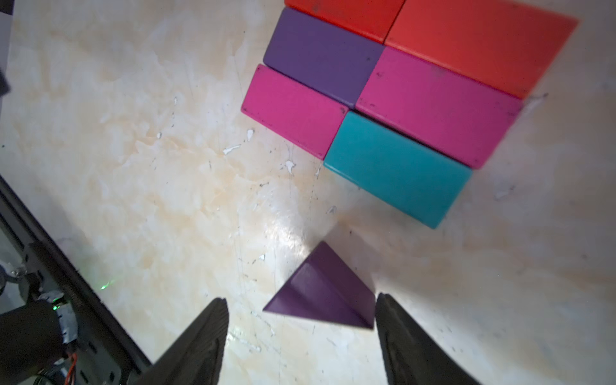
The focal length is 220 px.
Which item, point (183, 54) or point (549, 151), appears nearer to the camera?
point (549, 151)

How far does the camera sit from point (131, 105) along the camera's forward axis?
19.0cm

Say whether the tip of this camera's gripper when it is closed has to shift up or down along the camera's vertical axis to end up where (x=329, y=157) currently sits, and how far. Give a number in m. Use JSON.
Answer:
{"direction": "up", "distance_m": 0.064}

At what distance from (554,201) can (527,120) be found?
0.035 m

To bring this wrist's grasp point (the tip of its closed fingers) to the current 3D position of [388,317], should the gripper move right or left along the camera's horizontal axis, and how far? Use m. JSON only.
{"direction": "right", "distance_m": 0.034}

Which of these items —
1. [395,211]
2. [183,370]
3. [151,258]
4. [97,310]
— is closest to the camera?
[183,370]

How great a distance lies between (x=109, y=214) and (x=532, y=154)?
1.034ft

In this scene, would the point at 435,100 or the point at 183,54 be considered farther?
the point at 183,54

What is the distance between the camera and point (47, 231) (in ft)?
0.851

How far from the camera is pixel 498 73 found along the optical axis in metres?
0.087

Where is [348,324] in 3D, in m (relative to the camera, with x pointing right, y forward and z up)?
(0.023, 0.101, -0.060)

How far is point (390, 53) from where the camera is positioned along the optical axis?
0.101 metres

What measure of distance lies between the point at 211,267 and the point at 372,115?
0.151m

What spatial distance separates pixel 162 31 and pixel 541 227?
26.5 cm

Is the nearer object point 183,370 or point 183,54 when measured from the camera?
point 183,370

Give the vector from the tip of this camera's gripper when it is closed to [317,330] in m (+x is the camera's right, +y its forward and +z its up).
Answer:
(0.011, 0.043, -0.036)

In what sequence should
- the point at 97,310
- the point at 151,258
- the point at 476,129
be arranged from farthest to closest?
the point at 97,310, the point at 151,258, the point at 476,129

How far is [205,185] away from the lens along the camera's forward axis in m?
0.165

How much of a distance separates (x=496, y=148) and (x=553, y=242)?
4.4 centimetres

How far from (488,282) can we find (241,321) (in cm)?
15.4

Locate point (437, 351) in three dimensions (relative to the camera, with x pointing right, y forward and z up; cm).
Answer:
(4.0, 6.3, -4.5)

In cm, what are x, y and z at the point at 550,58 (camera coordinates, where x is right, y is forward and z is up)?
(9.4, 8.1, 4.4)

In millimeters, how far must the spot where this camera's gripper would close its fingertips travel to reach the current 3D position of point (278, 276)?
54

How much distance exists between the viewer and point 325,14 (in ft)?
0.362

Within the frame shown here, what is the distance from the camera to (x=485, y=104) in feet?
0.292

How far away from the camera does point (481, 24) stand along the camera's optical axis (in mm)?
88

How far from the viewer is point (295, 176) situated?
13.7cm
